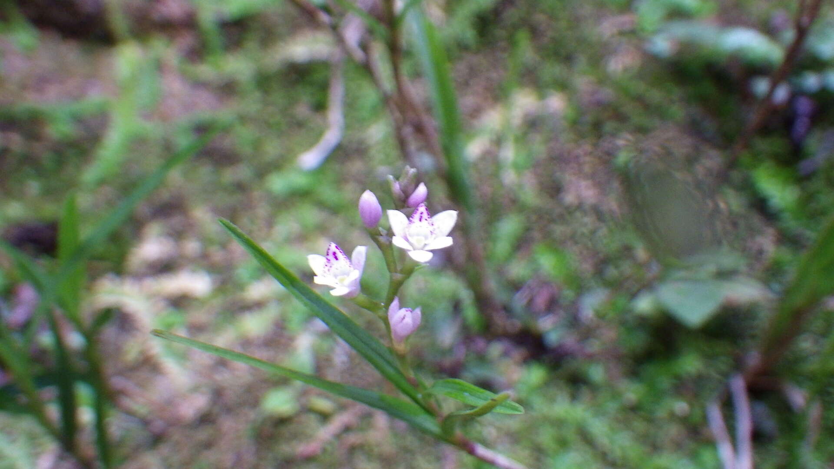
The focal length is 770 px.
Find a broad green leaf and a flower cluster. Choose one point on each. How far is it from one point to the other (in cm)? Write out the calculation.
Broad green leaf: at (329, 386), depth ≈ 13.1 cm
Flower cluster: at (398, 236), depth ≈ 12.7 cm
Difference in the image plane ≈ 2.8 cm
Depth difference = 13.1 - 12.7 = 0.4 cm
Distance = sqrt(difference in the image plane^2 + depth difference^2) = sqrt(2.8^2 + 0.4^2) = 2.8 cm
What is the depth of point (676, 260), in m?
0.194
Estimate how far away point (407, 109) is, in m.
0.192
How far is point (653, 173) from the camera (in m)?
0.193
